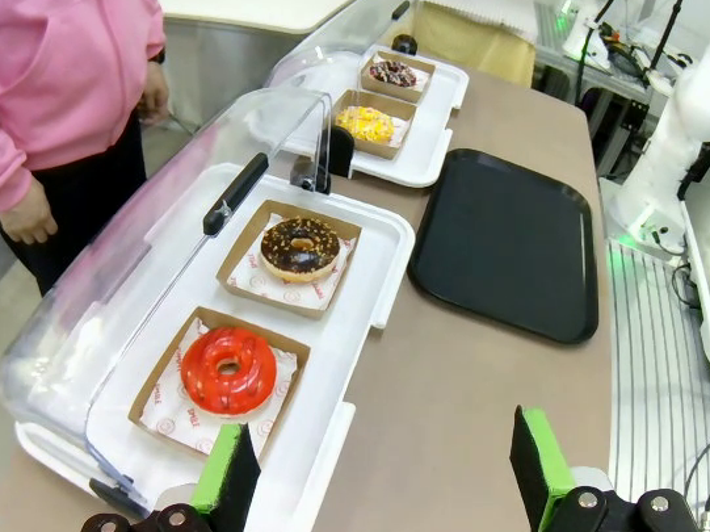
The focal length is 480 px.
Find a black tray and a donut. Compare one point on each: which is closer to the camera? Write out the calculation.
Black tray: at (505, 243), depth ≈ 65.3 cm
Donut: at (229, 368), depth ≈ 44.8 cm
Comparison: 44.8 < 65.3
Closer to the camera: donut
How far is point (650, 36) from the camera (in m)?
1.92
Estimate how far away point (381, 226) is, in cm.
61.6
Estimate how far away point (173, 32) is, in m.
1.97
